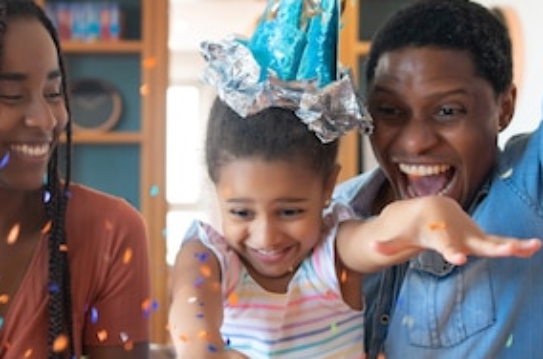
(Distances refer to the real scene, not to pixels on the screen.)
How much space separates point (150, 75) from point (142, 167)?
1.83 ft

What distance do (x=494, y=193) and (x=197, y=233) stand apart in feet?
1.56

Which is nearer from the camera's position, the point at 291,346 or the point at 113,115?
the point at 291,346

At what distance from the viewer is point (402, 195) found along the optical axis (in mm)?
1991

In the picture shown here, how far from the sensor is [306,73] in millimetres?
1826

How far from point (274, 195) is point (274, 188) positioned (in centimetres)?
1

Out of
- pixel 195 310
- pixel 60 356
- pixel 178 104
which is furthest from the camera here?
pixel 178 104

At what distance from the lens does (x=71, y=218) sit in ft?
7.06

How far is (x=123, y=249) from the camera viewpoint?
7.12ft

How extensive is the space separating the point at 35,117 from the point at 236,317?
497 mm

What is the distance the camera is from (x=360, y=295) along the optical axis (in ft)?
6.31

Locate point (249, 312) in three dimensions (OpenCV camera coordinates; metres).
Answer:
(-0.03, 0.21, 1.87)

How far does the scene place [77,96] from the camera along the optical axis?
7.59 metres

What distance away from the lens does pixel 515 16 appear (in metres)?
5.97

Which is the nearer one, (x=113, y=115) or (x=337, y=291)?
(x=337, y=291)

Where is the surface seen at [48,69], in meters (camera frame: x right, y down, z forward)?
(-0.38, -0.19, 2.10)

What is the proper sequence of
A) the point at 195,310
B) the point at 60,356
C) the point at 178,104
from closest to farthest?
the point at 195,310 → the point at 60,356 → the point at 178,104

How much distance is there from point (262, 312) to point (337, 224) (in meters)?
0.18

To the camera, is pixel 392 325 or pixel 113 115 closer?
pixel 392 325

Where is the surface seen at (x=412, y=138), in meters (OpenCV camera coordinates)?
(0.22, -0.06, 1.90)

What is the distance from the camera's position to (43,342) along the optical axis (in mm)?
2068

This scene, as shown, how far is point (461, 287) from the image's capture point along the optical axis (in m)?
1.87

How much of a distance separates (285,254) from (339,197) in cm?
31
